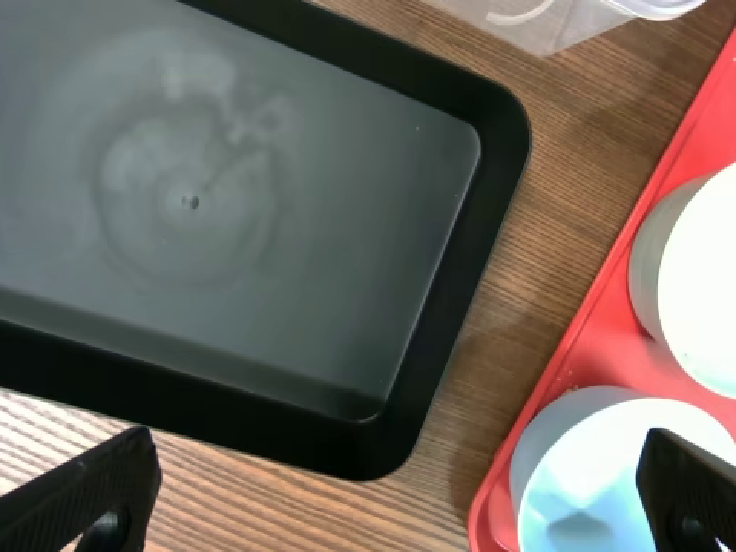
The camera sees the spot at (x=581, y=25) at a depth of 188 millimetres.
The camera is separated from the spot at (x=71, y=278) by 244 millimetres.
Seen from the camera, the spot at (x=233, y=216) lies at a depth of 243 millimetres.
The segment joining the spot at (x=531, y=89) and the spot at (x=71, y=278) has a length of 241 millimetres.
